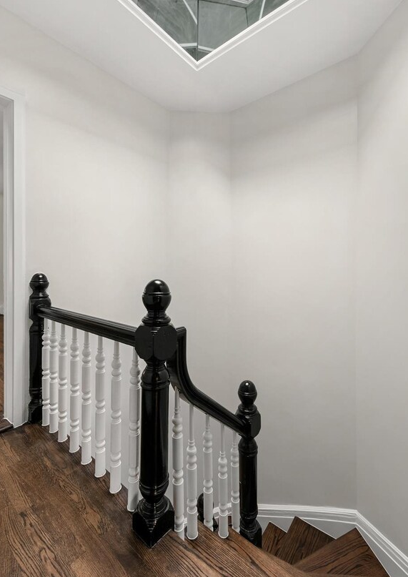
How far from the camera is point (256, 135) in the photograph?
258 centimetres

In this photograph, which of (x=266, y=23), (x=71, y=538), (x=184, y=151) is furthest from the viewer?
(x=184, y=151)

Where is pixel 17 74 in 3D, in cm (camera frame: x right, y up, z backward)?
(-110, 126, -166)

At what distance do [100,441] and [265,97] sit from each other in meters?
2.84

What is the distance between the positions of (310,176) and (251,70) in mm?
930

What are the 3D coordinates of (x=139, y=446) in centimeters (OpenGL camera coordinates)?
(-25, -62, -116)

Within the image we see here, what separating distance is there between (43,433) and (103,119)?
7.01ft

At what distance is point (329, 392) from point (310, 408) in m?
0.23

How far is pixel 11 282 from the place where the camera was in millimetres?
1693

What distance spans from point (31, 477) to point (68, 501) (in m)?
0.26

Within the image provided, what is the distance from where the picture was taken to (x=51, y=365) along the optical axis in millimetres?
1647

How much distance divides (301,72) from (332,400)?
2584 mm

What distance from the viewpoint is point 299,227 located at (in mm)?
2341

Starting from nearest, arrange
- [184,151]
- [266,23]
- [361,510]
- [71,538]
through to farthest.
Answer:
[71,538], [266,23], [361,510], [184,151]

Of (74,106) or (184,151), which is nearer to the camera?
(74,106)

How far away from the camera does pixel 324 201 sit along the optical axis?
2206 millimetres

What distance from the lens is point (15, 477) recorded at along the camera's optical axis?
4.32 ft

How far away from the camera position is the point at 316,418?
2.34 metres

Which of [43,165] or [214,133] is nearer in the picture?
[43,165]

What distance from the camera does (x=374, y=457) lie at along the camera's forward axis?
1.98m

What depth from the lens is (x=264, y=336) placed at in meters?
2.62

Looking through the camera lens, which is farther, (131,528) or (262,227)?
(262,227)

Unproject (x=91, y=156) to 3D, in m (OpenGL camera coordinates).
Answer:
(-0.81, 0.96, -2.06)
